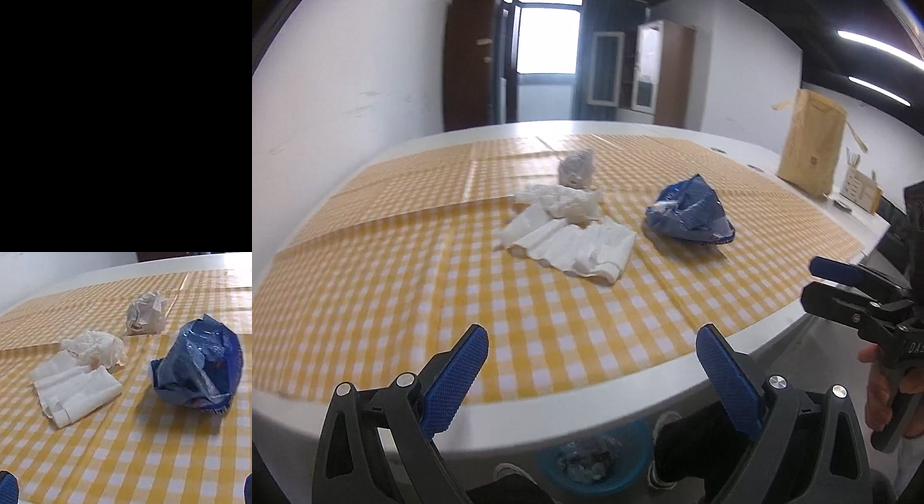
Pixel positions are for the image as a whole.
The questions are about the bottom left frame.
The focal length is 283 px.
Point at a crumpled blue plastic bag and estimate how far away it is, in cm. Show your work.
Position in the image: (197, 372)
Opposite edges: (173, 344), (234, 395)
Size in pixels = sqrt((234 - 173)**2 + (395 - 344)**2) = 80 px
Real size ~ 6.1 cm
Distance from the camera = focal length * real size / size in pixels = 283 * 6.1 / 80 = 21.6 cm
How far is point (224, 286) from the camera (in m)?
0.568
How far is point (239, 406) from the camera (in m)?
0.230
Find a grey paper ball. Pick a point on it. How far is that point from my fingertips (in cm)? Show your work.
Where the fingertips would meet: at (132, 475), depth ~ 12.9 cm
Grey paper ball: at (146, 314), depth ~ 38.7 cm
Forward = object depth - fingertip depth = 38.7 - 12.9 = 25.8 cm
Right of the fingertips ~ 2.2 cm
Down from the fingertips ~ -15.5 cm
Distance = sqrt(forward**2 + right**2 + down**2) = sqrt(25.8**2 + 2.2**2 + (-15.5)**2) = 30.2 cm
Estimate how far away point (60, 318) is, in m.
0.600
